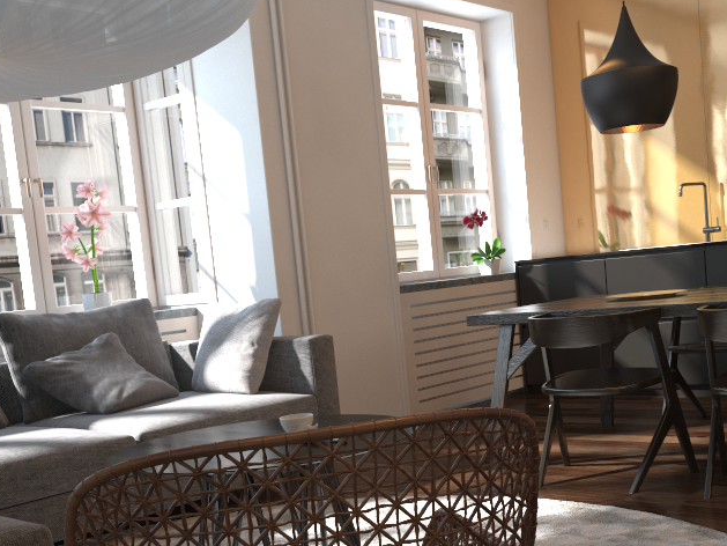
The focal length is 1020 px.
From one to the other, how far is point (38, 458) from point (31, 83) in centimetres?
136

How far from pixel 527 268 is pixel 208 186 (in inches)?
90.1

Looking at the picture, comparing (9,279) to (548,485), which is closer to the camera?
(548,485)

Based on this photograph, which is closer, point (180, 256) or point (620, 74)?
point (620, 74)

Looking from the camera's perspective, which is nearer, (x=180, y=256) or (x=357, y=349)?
(x=357, y=349)

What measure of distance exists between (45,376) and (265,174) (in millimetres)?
1507

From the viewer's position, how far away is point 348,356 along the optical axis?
214 inches

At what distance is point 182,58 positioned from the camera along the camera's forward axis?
8.77 ft

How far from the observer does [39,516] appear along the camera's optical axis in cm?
336

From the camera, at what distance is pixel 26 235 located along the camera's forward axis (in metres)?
5.13

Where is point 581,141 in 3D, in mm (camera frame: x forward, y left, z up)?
(7110, -1496, 889)

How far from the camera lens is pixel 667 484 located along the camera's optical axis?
3.81 m

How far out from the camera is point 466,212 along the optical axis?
2108 inches

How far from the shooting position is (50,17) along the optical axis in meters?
2.11

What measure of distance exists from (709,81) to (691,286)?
142 cm

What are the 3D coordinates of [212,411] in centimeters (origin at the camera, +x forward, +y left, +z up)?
(404, 60, -55)

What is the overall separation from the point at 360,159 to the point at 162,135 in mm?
27173

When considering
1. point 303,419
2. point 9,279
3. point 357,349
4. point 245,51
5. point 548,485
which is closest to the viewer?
point 303,419

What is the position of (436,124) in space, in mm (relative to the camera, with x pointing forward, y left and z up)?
(53189, -3723, 7499)

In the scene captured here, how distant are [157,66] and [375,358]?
317 cm

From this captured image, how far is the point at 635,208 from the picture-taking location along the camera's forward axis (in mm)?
6878

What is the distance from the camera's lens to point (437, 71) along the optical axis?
53652 millimetres

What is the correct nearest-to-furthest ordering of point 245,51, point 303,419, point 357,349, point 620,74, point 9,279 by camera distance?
point 303,419 → point 620,74 → point 245,51 → point 357,349 → point 9,279
